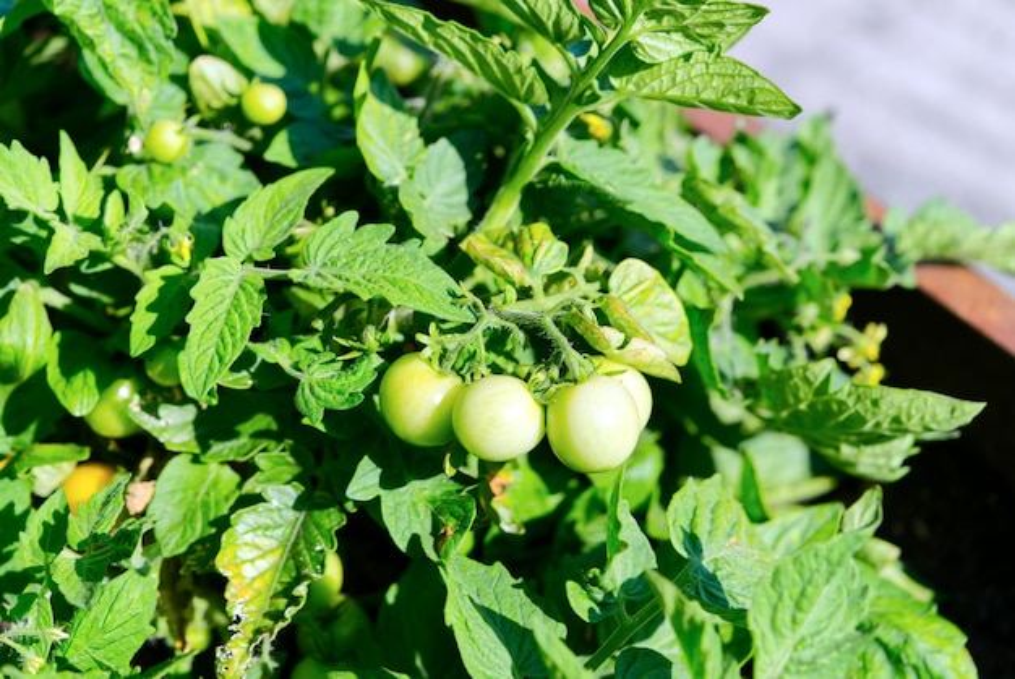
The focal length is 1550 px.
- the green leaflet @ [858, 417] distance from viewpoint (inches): 20
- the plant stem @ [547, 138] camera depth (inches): 18
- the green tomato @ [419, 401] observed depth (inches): 16
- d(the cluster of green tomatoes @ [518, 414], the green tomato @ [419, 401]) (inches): 1
